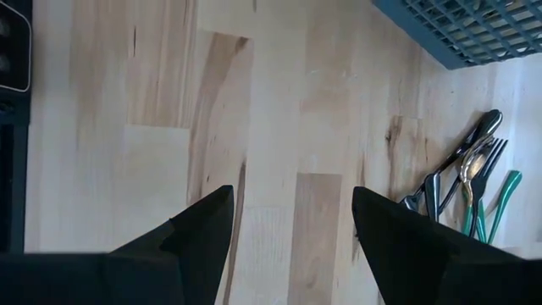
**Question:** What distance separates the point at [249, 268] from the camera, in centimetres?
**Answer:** 22.2 centimetres or so.

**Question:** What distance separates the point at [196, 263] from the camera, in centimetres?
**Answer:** 6.5 centimetres or so.

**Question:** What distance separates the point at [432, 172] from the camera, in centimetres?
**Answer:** 27.8 centimetres or so.

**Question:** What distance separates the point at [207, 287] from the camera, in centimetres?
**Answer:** 7.5 centimetres or so.

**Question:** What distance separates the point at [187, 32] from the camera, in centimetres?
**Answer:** 19.5 centimetres or so.

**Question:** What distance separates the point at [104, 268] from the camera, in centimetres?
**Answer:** 3.5 centimetres or so.

